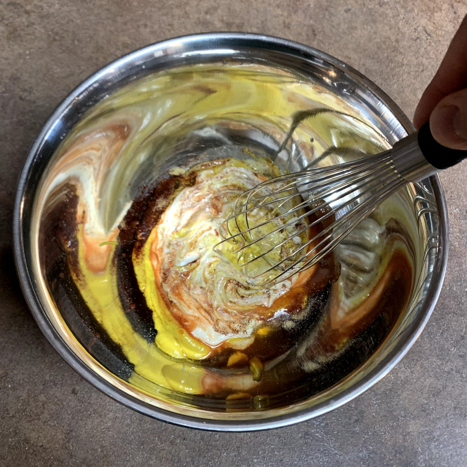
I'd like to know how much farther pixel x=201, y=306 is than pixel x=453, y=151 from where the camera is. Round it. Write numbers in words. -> Eleven centimetres
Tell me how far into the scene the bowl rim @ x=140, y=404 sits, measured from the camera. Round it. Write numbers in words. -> Twenty-eight centimetres
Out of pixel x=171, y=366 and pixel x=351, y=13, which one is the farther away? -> Pixel x=351, y=13
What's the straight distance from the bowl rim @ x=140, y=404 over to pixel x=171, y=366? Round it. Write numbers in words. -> Six centimetres
